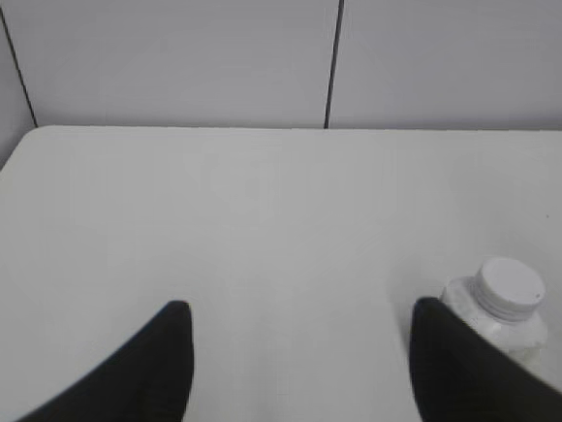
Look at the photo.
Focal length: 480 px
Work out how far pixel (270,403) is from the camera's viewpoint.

About 0.345 m from the camera.

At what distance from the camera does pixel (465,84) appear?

The camera is 0.596 m from pixel (465,84).

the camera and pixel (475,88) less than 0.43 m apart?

no

